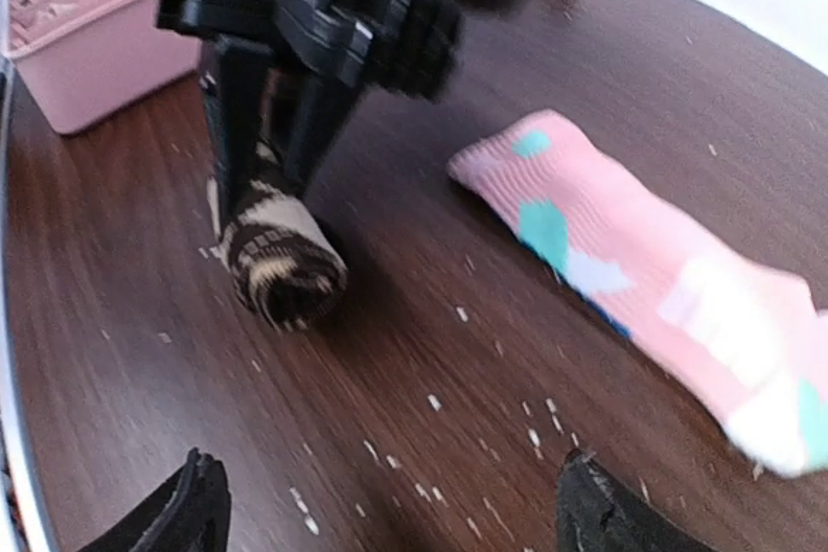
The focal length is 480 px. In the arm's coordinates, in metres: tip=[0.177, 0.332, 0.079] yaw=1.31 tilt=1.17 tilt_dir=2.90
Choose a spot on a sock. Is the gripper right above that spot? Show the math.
Sock: at (732, 326)
Where the gripper would land: (402, 525)
Offset right in the picture ~ 0.143 m
Offset up in the picture ~ 0.056 m
Picture right, in the arm's axes = (cos(yaw), sin(yaw)) = (cos(1.31), sin(1.31)) = (0.258, 0.966)
Picture up, in the arm's axes = (-sin(yaw), cos(yaw)) = (-0.966, 0.258)
Move = offset right * picture right + offset up * picture up = 0.143 * (0.258, 0.966) + 0.056 * (-0.966, 0.258) = (-0.017, 0.153) m
New position = tip + move = (0.177, 0.332) + (-0.017, 0.153) = (0.160, 0.485) m
Length of the move = sqrt((-0.017)**2 + 0.153**2) = 0.154 m
Lined up (within 0.02 m)? 0.154 >= 0.02, so no
